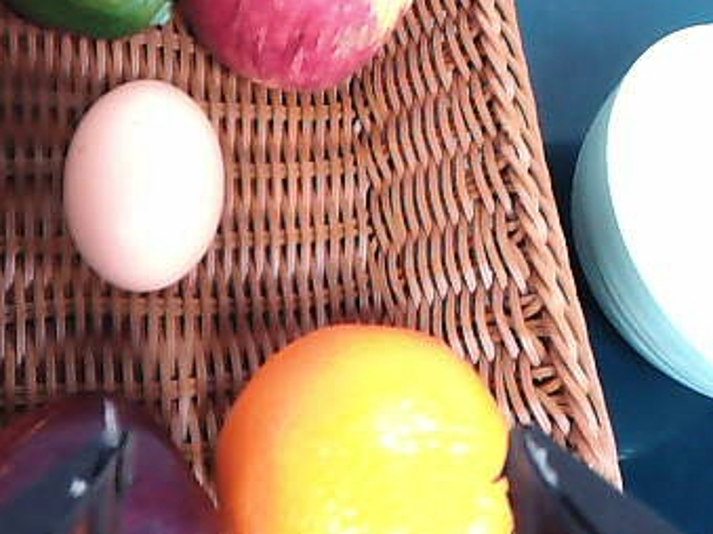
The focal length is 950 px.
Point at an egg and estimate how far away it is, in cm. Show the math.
Pixel: (144, 177)
Endpoints: (144, 80), (144, 291)
Apparent span = 291 - 80 = 211 px
True span ~ 5.8 cm
Depth = focal length * true span / apparent span = 950 * 5.8 / 211 = 26.1 cm
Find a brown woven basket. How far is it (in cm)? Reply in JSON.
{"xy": [392, 202], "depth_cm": 31.3}
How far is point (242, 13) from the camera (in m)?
0.272
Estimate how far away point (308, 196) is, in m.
0.313
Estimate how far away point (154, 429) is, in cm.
21.8
